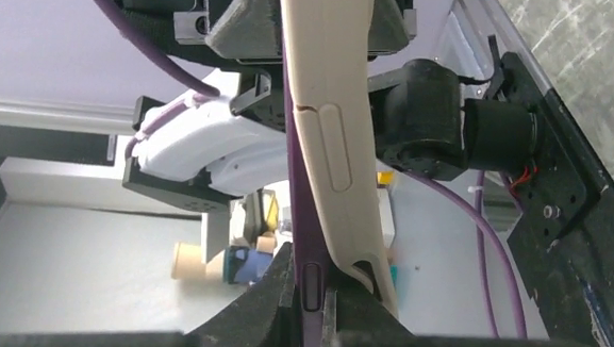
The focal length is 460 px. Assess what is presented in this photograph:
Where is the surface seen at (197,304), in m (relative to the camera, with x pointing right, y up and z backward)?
(-0.697, -0.843, -2.967)

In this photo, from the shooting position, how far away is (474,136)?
1.244 feet

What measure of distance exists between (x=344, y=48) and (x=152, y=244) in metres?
3.405

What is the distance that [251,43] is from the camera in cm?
13.4

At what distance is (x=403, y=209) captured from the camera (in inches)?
29.99

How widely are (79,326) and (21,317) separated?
0.358 m

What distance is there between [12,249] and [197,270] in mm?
1317

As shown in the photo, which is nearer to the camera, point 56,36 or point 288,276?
point 288,276

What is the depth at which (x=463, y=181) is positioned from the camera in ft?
1.766

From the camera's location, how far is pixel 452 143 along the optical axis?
1.148 ft

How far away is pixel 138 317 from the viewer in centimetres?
290.5

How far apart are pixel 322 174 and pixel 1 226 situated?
388.0cm

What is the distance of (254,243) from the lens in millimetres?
3076

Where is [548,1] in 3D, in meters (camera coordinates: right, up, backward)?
(0.218, 0.155, -0.407)

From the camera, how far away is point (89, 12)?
634 mm

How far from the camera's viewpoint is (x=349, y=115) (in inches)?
3.21

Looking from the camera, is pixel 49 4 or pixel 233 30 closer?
pixel 233 30

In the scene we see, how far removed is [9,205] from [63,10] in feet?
11.033

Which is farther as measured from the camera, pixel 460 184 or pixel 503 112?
pixel 460 184

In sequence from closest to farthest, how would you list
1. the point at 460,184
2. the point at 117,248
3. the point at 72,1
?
the point at 460,184
the point at 72,1
the point at 117,248

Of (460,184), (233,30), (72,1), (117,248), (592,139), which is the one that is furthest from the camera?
(117,248)

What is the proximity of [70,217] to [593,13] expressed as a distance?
3621mm

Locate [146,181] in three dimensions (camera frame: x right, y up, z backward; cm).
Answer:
(-15.1, -0.8, -44.6)
